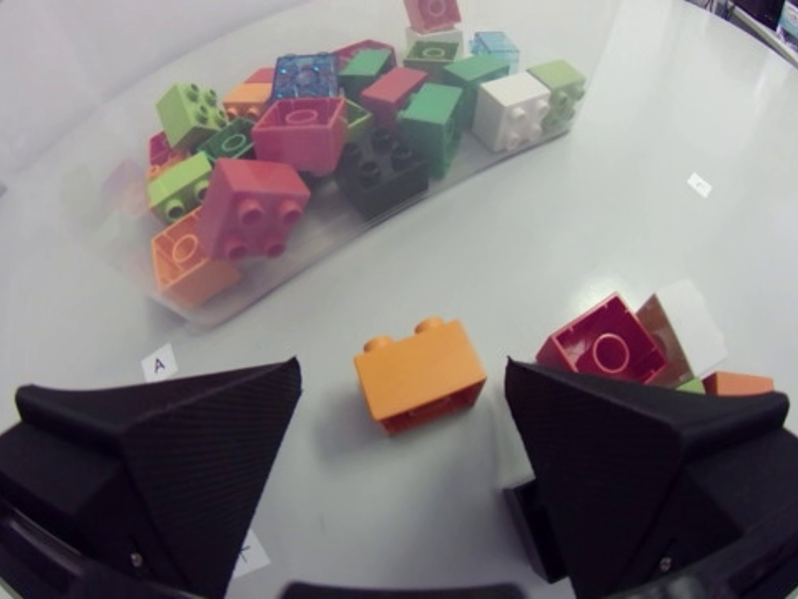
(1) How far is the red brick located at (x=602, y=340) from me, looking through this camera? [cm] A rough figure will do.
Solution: The red brick located at (x=602, y=340) sits about 11 cm away.
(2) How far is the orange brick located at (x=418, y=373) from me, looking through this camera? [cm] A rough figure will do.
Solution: The orange brick located at (x=418, y=373) sits about 10 cm away.
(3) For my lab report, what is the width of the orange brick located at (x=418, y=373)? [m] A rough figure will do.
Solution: Somewhere near 0.03 m.
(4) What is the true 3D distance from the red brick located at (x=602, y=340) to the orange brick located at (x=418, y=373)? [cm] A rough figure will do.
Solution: About 6 cm apart.
